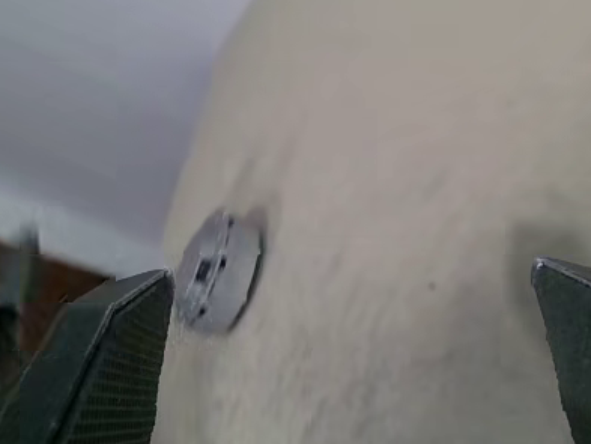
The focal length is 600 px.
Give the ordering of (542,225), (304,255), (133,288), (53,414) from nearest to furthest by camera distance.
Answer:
(53,414) → (133,288) → (542,225) → (304,255)

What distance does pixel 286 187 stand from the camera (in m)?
0.370

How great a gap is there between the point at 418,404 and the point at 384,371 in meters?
0.027

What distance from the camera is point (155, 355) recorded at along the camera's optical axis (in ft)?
0.309

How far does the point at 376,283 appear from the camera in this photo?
0.238 metres

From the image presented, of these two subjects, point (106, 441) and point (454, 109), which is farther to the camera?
point (454, 109)

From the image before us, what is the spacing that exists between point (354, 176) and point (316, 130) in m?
0.077

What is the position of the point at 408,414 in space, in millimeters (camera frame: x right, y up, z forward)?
(36, -62, 191)

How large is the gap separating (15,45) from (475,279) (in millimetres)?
895

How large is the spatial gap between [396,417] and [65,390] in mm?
153

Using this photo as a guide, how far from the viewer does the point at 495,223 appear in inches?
7.38

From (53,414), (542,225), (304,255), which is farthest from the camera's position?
(304,255)

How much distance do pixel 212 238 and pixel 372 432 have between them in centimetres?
21.5

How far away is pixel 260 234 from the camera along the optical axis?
38.5 centimetres

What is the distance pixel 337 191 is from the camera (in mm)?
300

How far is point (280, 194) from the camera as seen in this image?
37.5 cm

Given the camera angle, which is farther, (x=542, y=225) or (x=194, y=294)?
(x=194, y=294)

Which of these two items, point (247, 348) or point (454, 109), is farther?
point (247, 348)

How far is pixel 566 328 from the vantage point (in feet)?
0.304

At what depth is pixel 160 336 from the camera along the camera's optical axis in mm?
98

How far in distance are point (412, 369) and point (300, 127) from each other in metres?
0.221

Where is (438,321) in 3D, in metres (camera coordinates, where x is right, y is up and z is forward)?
(0.047, -0.033, 0.194)

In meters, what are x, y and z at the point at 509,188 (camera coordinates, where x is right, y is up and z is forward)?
(0.067, 0.010, 0.187)
